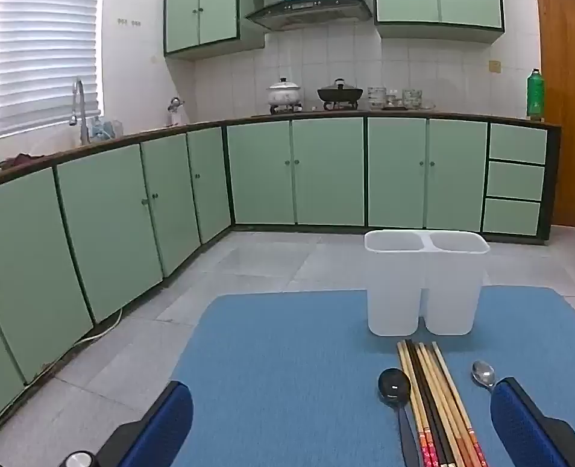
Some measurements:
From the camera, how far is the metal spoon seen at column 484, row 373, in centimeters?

34 cm

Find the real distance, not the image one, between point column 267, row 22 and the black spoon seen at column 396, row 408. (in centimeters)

259 cm

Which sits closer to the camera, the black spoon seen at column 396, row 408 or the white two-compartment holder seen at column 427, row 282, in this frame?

the black spoon

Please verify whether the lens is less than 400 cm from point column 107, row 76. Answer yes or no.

yes

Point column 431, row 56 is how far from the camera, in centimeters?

226 cm

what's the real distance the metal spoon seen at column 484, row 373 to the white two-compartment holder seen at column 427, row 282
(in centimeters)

13 cm

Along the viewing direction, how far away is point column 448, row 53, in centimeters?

220 cm

